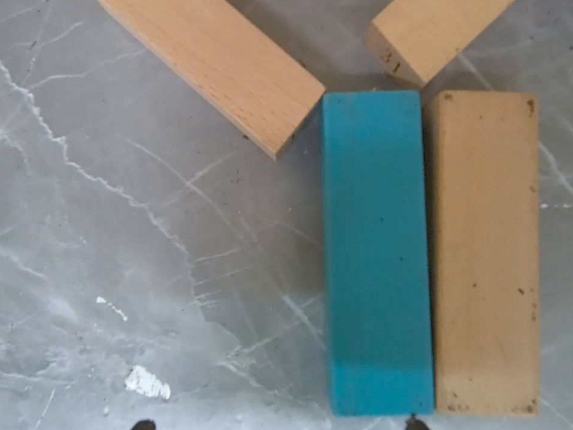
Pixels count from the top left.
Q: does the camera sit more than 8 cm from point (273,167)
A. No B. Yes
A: B
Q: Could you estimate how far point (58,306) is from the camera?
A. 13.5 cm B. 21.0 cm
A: A
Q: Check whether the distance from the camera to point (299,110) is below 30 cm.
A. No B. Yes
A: B
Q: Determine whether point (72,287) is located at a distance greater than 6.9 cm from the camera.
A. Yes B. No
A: A
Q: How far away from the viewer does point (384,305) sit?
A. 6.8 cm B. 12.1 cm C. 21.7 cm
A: B
